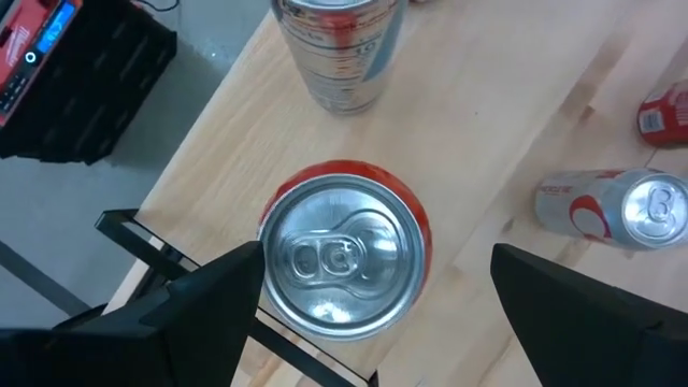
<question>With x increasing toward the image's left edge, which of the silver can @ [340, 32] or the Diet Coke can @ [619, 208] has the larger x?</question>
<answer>The silver can.</answer>
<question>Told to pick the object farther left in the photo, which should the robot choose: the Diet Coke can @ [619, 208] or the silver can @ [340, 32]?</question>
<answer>The silver can.</answer>
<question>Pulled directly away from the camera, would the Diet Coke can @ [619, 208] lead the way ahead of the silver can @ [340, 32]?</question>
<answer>Yes.</answer>
